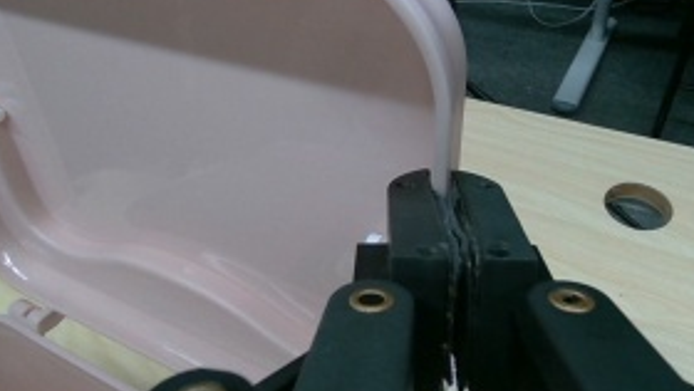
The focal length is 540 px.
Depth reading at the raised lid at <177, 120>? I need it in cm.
19.0 cm.

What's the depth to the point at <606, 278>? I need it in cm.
35.6 cm.

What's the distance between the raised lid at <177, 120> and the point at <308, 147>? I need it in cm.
5.3 cm.

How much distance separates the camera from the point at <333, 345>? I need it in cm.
6.3 cm.

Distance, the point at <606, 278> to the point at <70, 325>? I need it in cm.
37.2 cm.

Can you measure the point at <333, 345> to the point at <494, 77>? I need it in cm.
162.9 cm.

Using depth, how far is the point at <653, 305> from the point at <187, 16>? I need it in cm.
32.7 cm.

